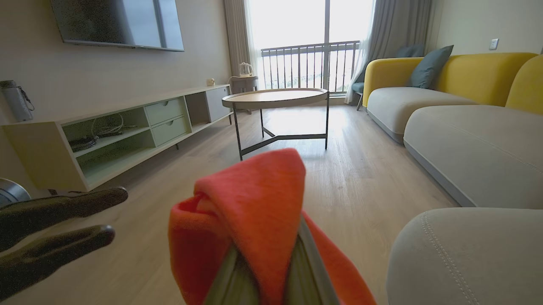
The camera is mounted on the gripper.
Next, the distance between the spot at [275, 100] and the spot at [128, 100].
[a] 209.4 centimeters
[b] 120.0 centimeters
b
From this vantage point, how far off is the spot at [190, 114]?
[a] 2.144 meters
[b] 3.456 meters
a
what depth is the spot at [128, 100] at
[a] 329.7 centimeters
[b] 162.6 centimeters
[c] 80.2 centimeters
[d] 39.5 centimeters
b
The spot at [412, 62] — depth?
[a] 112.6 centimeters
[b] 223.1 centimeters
b
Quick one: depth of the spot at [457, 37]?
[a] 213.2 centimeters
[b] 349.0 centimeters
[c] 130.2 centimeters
a
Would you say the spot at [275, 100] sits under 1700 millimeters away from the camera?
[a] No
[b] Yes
b
